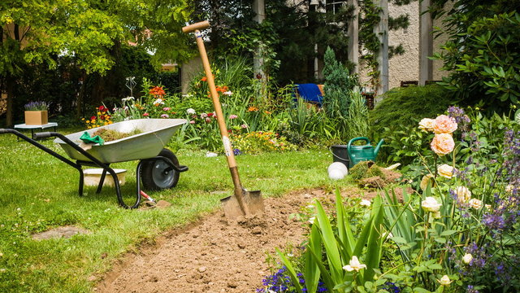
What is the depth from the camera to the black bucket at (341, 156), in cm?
540.2
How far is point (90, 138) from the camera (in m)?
3.803
